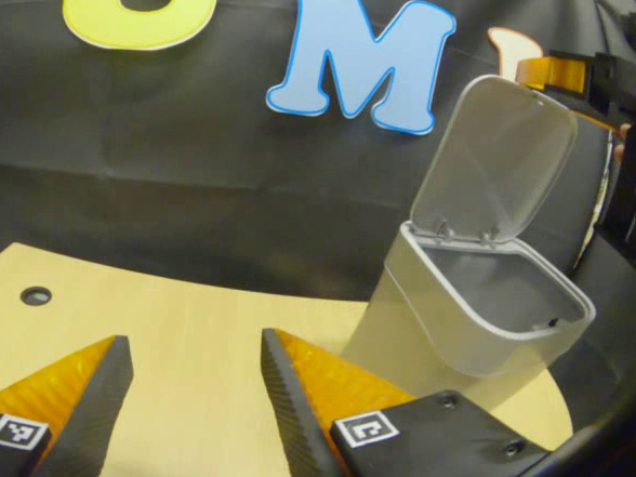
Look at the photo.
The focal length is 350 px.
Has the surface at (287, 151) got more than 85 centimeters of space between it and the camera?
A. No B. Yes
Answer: A.
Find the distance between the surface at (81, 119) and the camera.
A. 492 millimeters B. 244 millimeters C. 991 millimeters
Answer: A.
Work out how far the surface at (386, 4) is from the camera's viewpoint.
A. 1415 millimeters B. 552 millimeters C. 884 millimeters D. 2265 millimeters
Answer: B.
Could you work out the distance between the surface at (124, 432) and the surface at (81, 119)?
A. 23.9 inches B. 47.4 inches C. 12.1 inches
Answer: A.
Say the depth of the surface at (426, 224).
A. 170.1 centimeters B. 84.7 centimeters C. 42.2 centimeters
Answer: C.
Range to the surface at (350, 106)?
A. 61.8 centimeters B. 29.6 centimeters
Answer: A.
